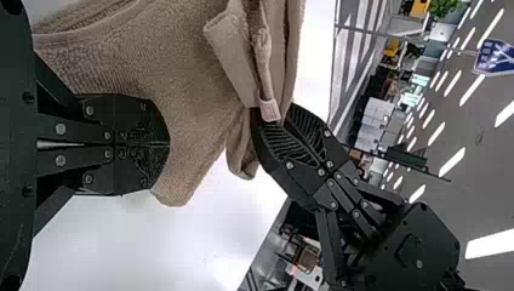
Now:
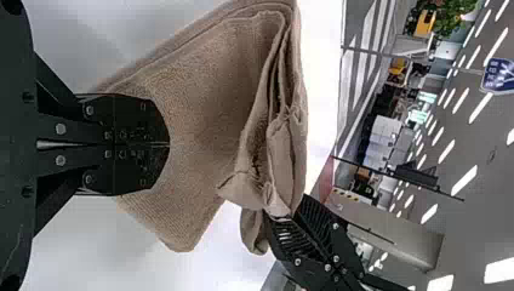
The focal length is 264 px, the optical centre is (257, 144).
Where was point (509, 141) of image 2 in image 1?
[498, 123]
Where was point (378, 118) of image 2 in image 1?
[371, 100]
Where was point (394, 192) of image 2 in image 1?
[384, 173]
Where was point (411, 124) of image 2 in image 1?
[403, 106]
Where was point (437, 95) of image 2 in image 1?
[429, 78]
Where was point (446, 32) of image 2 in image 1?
[442, 12]
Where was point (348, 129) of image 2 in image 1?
[341, 110]
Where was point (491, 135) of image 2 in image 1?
[480, 117]
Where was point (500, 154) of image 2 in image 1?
[487, 136]
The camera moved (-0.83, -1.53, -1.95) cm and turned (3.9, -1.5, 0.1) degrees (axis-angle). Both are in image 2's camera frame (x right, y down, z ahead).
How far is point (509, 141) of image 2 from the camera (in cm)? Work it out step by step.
Same point in image 1: (498, 123)
Lens distortion: small
Without the rotation = (498, 123) rotated by (-3.9, 1.5, -0.1) degrees = (510, 140)
Parallax in x = 510 − 509 = 1 px, too small to triangulate
Depth ≈ 430.9 cm
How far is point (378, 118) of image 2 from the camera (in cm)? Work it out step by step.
Same point in image 1: (371, 100)
Lens distortion: small
Without the rotation = (371, 100) rotated by (-3.9, 1.5, -0.1) degrees = (378, 118)
Parallax in x = 378 − 378 = 0 px, too small to triangulate
Depth ≈ 798.0 cm
